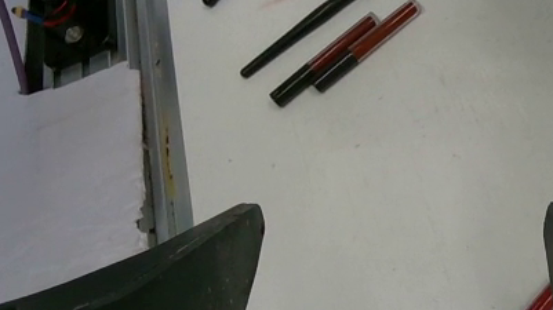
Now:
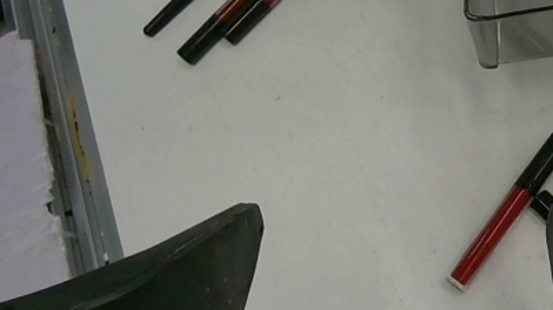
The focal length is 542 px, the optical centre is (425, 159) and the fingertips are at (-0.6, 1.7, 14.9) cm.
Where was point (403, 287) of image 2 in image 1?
out of view
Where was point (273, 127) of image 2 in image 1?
[350, 172]
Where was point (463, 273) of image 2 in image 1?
out of view
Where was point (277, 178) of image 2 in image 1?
[350, 220]
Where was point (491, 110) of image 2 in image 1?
out of view
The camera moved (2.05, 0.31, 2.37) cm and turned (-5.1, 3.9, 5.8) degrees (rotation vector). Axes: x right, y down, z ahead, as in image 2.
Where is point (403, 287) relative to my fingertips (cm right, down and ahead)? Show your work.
Match in image 1: out of view, so can't triangulate
Estimated depth: about 30.8 cm
Right of the camera = (x - centre x) * depth / focal length = (403 - 425) * 30.8 / 542 = -1.3 cm
Down from the camera = (y - centre y) * depth / focal length = (287 - 159) * 30.8 / 542 = 7.3 cm
Offset = (right, down, depth) - fingertips = (-1.3, 7.3, 30.8) - (-0.6, 1.7, 14.9) = (-0.7, 5.6, 15.9) cm
Between the fingers? no
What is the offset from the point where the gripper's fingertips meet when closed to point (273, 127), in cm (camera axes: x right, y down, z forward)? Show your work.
Match in image 1: (350, 172)
Lens distortion: small
With the camera's turn undone = (350, 172) rotated by (5.1, -3.9, -5.8) degrees = (311, 133)
Disparity in x = 311 - 273 = 38 px
Pixels from centre = 311 - 425 = -114 px
Depth = (focal length * move right - pixels from centre * move ahead) / disparity = (542 * 2.05 - (-114) * 2.37) / 38 = (1111.1 - (-270.18)) / 38 = 1381.28 / 38 = 36.3 cm
Right of the camera = (x - centre x) * depth / focal length = (273 - 425) * 36.3 / 542 = -10.2 cm
Down from the camera = (y - centre y) * depth / focal length = (127 - 159) * 36.3 / 542 = -2.1 cm
Offset = (right, down, depth) - fingertips = (-10.2, -2.1, 36.3) - (-0.6, 1.7, 14.9) = (-9.6, -3.8, 21.4) cm
Between the fingers? no
